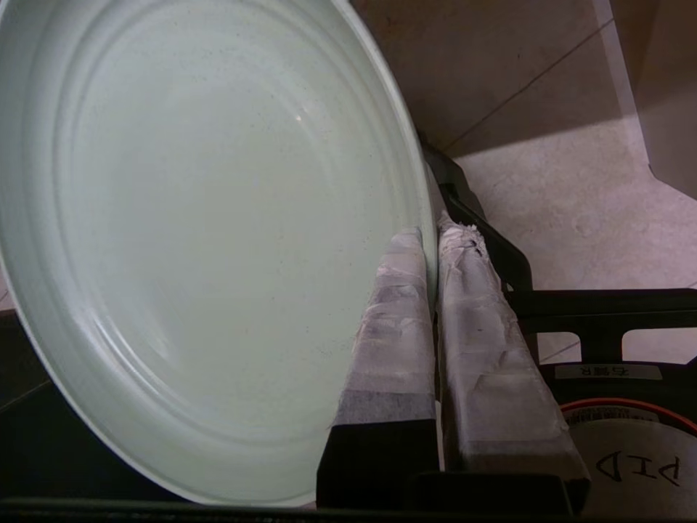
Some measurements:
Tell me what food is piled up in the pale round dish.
There is no food in the dish; it is empty.

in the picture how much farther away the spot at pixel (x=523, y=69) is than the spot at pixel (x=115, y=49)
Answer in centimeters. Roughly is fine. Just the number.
39

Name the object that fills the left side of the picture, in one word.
Dish

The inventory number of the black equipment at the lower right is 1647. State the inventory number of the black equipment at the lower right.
It is 1647.

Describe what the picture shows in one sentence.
A gripper with two tape-wrapped fingers holds the rim of an empty pale green dish above a tiled floor, with black equipment at the lower right.

